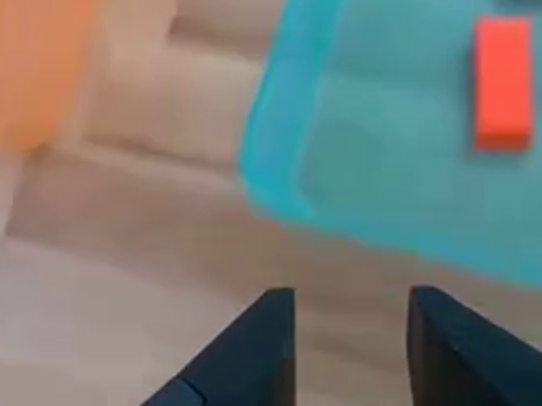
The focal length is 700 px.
The width of the red-orange eraser at 502,33 is 2.1 centimetres.
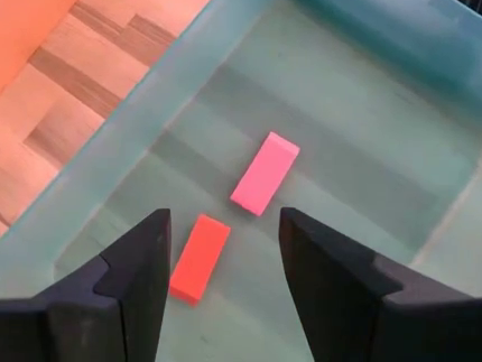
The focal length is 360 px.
The width of the red-orange eraser block at 209,233 is 1.9 centimetres.
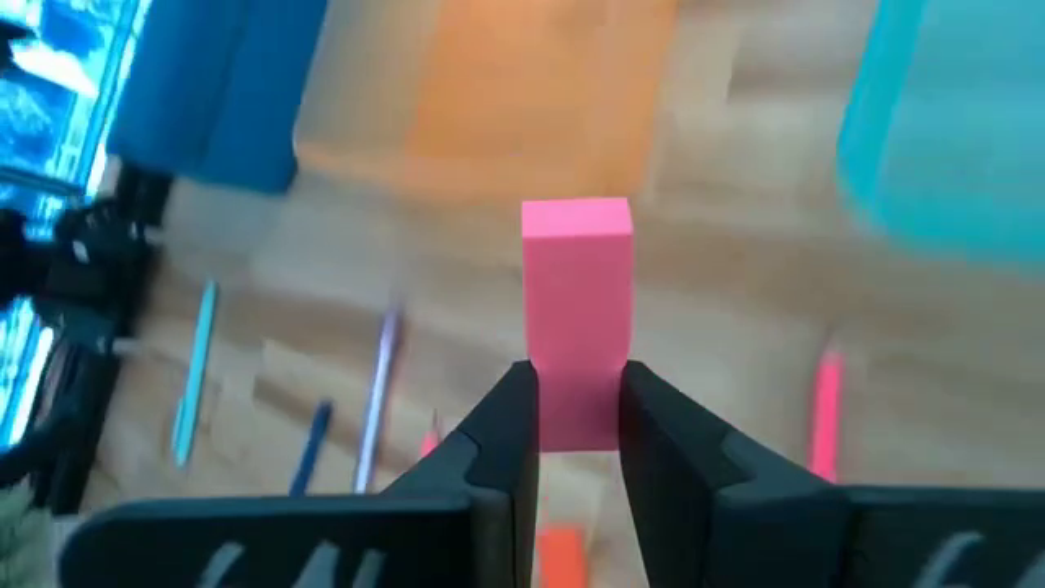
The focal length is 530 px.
The width of the pink eraser block at 578,253 is 1.9 centimetres.
